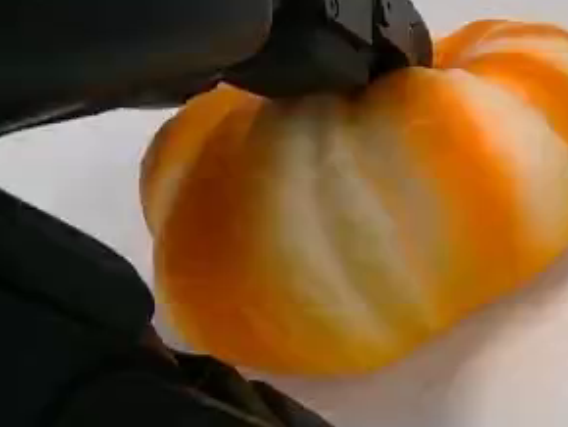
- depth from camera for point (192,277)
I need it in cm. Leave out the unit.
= 15.4
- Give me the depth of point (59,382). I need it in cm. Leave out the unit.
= 8.5
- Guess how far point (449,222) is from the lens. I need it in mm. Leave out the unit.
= 141
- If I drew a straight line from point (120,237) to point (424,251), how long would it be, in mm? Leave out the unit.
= 116
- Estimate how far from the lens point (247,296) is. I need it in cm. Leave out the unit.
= 14.9
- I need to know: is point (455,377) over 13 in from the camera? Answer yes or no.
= no
